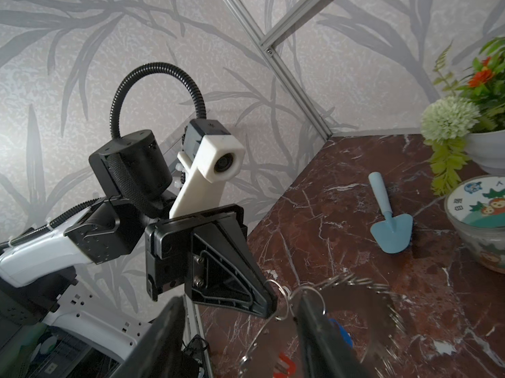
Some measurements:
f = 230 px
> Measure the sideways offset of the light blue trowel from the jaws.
right: 29.5 cm
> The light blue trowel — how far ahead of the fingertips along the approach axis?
27.5 cm
